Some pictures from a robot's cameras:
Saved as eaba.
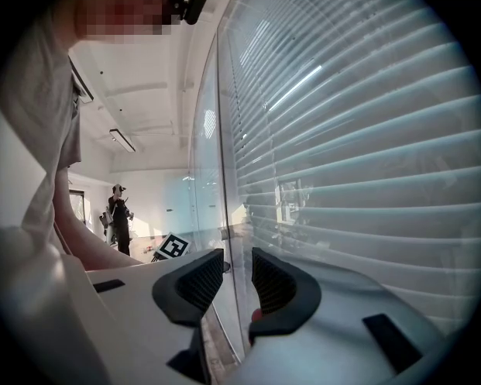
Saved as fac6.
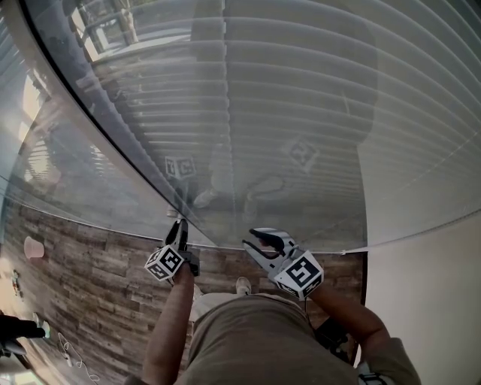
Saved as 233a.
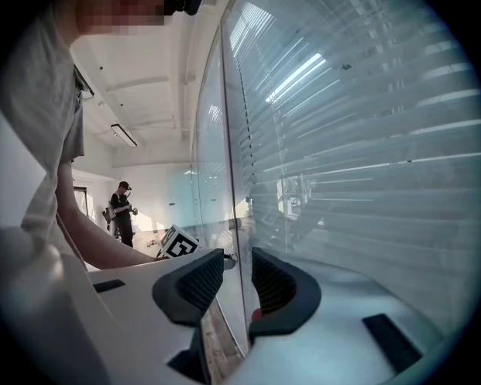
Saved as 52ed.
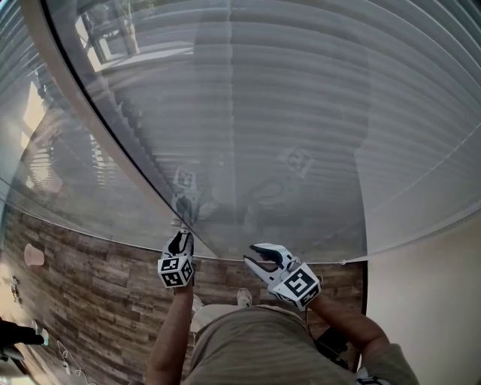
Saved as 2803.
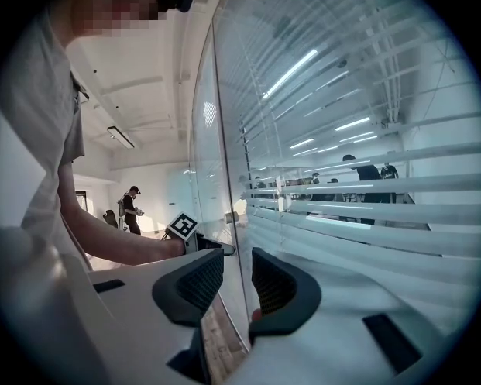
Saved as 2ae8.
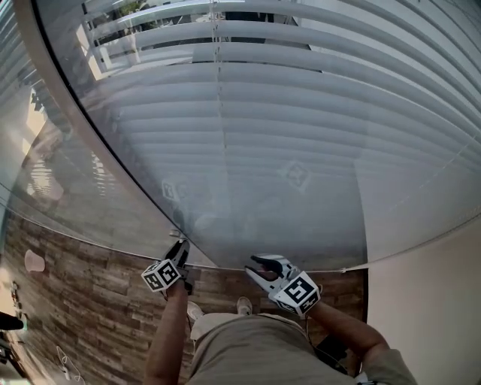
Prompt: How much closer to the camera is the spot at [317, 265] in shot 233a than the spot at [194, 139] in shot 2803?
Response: 110.8 cm.

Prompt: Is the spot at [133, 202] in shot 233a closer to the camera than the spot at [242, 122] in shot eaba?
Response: No.

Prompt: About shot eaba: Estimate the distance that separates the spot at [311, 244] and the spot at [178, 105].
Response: Around 321.2 cm.

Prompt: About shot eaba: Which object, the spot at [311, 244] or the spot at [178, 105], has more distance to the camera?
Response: The spot at [178, 105].

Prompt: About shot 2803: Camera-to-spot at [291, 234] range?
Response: Around 16.6 cm.

